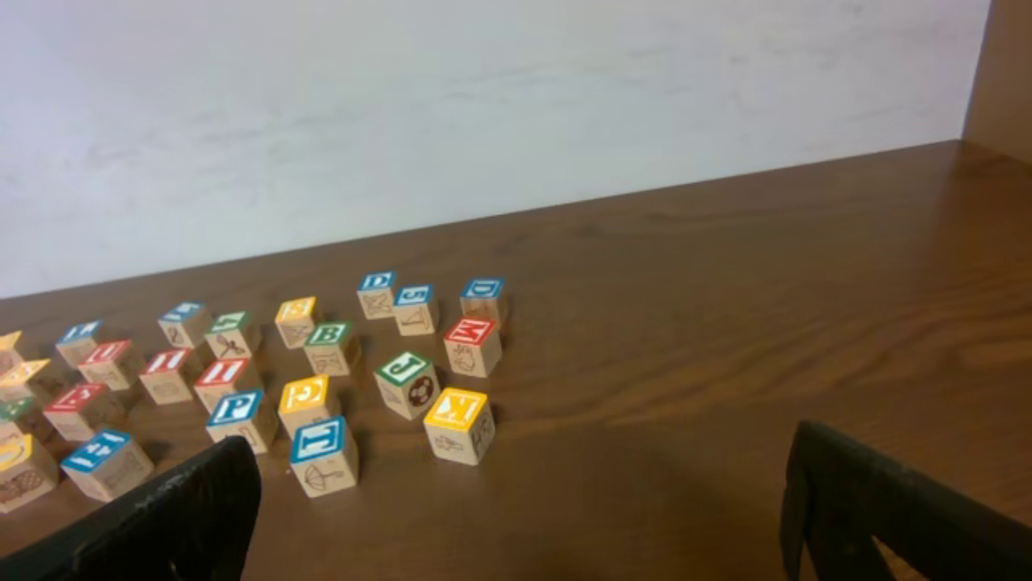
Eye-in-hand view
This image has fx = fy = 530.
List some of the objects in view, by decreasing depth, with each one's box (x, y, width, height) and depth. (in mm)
1. wooden alphabet block: [158, 302, 55, 47], 458 mm
2. wooden alphabet block: [358, 271, 37, 49], 449 mm
3. wooden alphabet block: [206, 311, 55, 49], 429 mm
4. wooden alphabet block: [276, 297, 43, 53], 429 mm
5. wooden alphabet block: [0, 360, 68, 45], 420 mm
6. wooden alphabet block: [79, 341, 66, 50], 419 mm
7. wooden alphabet block: [393, 284, 46, 52], 419 mm
8. wooden alphabet block: [140, 349, 63, 56], 391 mm
9. wooden alphabet block: [305, 323, 56, 53], 389 mm
10. wooden alphabet block: [195, 358, 68, 55], 370 mm
11. wooden alphabet block: [44, 382, 82, 60], 370 mm
12. wooden alphabet block: [445, 316, 56, 62], 362 mm
13. wooden alphabet block: [376, 352, 64, 68], 338 mm
14. wooden alphabet block: [279, 374, 61, 62], 335 mm
15. wooden alphabet block: [206, 389, 73, 65], 331 mm
16. wooden alphabet block: [61, 429, 92, 73], 316 mm
17. wooden alphabet block: [424, 387, 71, 78], 297 mm
18. wooden alphabet block: [290, 416, 70, 81], 293 mm

